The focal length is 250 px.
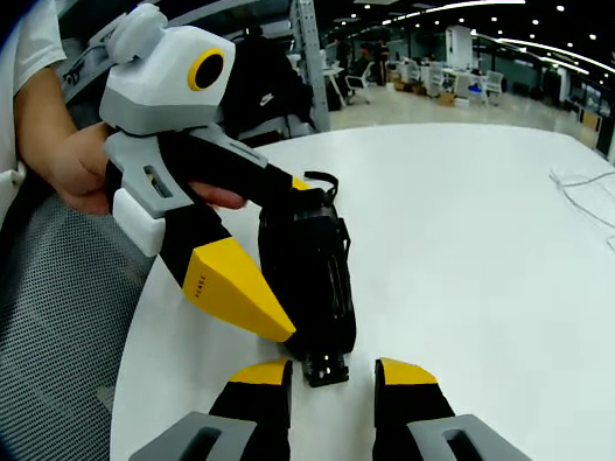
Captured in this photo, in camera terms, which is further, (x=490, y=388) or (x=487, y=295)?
(x=487, y=295)

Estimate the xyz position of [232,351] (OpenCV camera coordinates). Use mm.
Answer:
(-56, 86, 157)

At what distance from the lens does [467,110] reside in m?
2.764

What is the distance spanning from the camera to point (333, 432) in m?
0.106

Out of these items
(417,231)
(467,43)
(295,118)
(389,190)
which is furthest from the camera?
(467,43)

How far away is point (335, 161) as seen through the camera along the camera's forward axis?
0.362m

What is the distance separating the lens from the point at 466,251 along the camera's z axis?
187mm

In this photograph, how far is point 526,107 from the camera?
2.763 metres

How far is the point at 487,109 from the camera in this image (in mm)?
2793

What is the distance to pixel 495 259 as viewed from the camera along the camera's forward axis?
0.568ft

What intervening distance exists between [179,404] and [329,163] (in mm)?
348

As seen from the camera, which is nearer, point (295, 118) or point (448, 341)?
point (448, 341)

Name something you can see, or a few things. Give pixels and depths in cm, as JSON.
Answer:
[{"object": "tape measure", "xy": [308, 262], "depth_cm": 12.1}]

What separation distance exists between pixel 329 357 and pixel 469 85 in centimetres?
446.3

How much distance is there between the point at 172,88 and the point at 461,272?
0.766 feet

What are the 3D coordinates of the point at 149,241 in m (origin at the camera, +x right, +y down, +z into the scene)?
(-0.063, 0.004, 0.083)

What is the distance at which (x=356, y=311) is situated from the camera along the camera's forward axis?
0.548 feet

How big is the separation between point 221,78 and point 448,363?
8.78 inches
